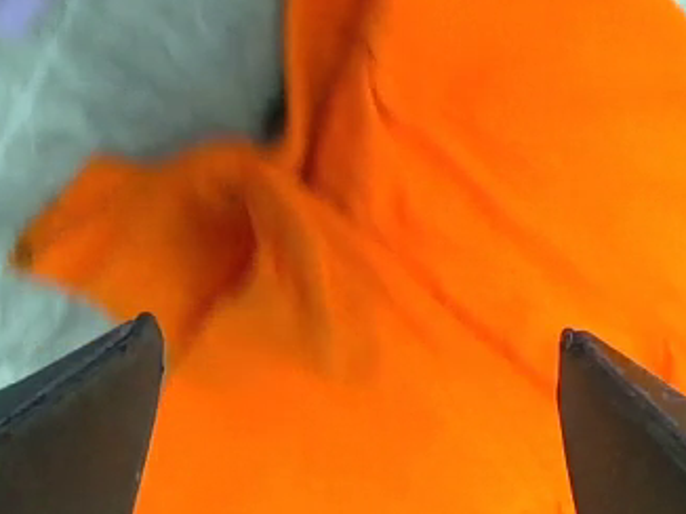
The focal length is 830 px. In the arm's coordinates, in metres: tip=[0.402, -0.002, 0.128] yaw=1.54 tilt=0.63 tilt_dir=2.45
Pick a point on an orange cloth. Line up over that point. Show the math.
Orange cloth: pixel (522, 156)
Spot straight below the gripper: (243, 200)
Gap right in the picture ≈ 0.098 m
Gap up in the picture ≈ -0.004 m
Picture right, in the arm's axes = (cos(yaw), sin(yaw)) = (cos(1.54), sin(1.54)) = (0.031, 1.000)
Picture up, in the arm's axes = (-sin(yaw), cos(yaw)) = (-1.000, 0.031)
Move = gap right · picture right + gap up · picture up = 0.098 · (0.031, 1.000) + (-0.004) · (-1.000, 0.031) = (0.007, 0.098) m
New position = tip + move = (0.402, -0.002) + (0.007, 0.098) = (0.409, 0.096) m
Distance to move = √(0.007² + 0.098²) = 0.098 m
Lined up before the move (within 0.02 m)? 0.098 ≥ 0.02, so no
